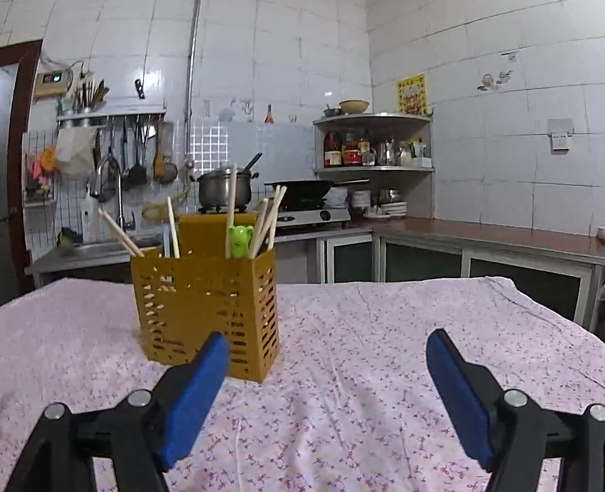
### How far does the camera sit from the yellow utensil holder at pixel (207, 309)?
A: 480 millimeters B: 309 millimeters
B

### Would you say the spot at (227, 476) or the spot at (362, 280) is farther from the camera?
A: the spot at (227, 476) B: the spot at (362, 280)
B

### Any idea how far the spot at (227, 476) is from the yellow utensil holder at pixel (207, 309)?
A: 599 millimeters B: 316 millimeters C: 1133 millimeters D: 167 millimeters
D

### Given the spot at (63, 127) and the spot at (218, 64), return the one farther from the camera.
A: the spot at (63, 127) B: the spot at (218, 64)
B

